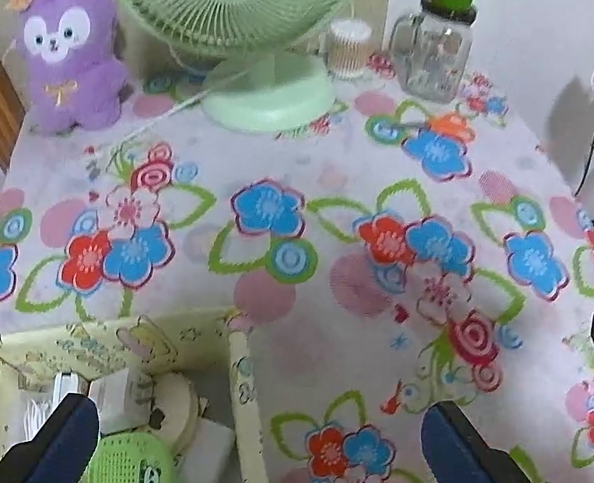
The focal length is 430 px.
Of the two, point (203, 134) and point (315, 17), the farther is point (203, 134).
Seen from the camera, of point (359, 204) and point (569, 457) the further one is point (359, 204).
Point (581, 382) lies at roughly 33.3 cm from the camera.
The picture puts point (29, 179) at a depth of 45.7 cm.
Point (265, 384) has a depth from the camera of 32.9 cm.
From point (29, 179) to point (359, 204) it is 39.7 cm.
